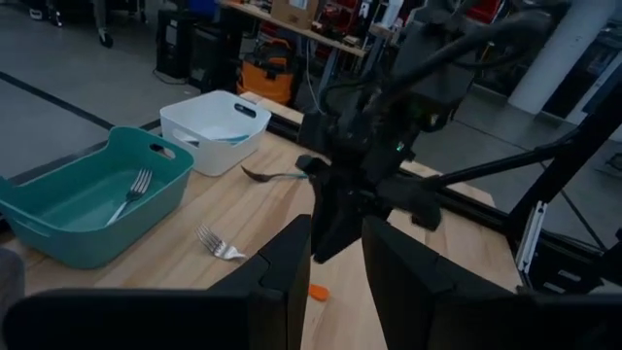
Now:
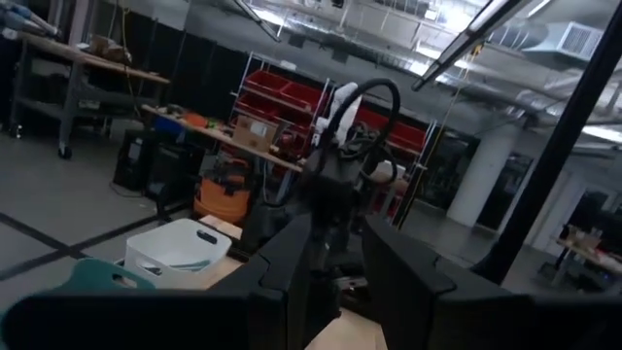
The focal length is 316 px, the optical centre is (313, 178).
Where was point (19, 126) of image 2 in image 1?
[58, 13]
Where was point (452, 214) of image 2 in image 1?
[515, 100]
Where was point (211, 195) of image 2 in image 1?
[253, 80]
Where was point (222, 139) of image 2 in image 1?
[259, 16]
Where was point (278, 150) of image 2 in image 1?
[321, 26]
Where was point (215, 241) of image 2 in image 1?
[254, 115]
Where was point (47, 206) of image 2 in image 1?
[100, 94]
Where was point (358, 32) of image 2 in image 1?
out of view
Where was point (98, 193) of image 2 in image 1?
[144, 81]
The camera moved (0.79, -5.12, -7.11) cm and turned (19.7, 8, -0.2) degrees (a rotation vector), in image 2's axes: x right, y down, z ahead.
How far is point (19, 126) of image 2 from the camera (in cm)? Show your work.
Match in image 1: (58, 13)
Lens distortion: small
Corrected for the turn = (58, 13) rotated by (-19.7, -8, 0.2) degrees = (13, 122)
Shift in x = 13 - 19 = -6 px, too small to triangulate
Depth by eye: about 317.7 cm
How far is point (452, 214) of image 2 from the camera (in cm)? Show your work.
Match in image 1: (515, 100)
Lens distortion: small
Corrected for the turn = (515, 100) rotated by (-19.7, -8, 0.2) degrees = (454, 213)
Shift in x = 454 - 452 = 2 px, too small to triangulate
Depth by eye: about 518.6 cm
